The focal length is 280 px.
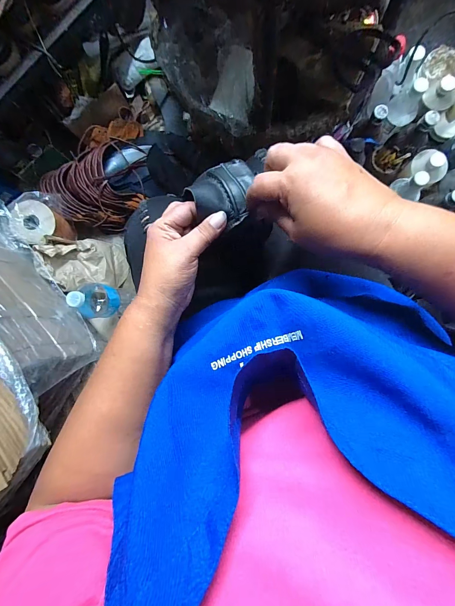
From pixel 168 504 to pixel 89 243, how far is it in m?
0.663

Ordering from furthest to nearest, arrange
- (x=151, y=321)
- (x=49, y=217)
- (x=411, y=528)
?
(x=49, y=217) > (x=151, y=321) > (x=411, y=528)

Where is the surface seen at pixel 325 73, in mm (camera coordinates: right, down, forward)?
(157, -367, 449)

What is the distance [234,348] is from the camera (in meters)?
0.225

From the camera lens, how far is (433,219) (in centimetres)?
19.3

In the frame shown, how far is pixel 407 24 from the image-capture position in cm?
75.2

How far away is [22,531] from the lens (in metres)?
0.211

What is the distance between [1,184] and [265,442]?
3.055ft

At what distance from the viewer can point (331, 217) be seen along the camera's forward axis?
0.679 feet

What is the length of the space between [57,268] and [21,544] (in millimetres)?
611

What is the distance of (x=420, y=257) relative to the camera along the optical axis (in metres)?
0.193

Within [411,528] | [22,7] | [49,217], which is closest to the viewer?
[411,528]

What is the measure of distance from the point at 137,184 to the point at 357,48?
1.783 ft

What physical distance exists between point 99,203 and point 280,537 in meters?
0.785

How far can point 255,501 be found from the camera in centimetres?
15.1

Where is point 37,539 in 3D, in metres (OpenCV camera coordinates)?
(-0.135, 0.169, 0.200)

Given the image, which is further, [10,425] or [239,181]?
[10,425]

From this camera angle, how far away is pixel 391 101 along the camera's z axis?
24.40 inches

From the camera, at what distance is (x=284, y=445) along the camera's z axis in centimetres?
16.8

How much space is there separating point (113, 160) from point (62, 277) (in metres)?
0.338

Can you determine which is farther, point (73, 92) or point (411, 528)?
point (73, 92)

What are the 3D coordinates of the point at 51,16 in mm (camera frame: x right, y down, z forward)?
(-333, -542, 531)

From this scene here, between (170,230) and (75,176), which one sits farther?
(75,176)
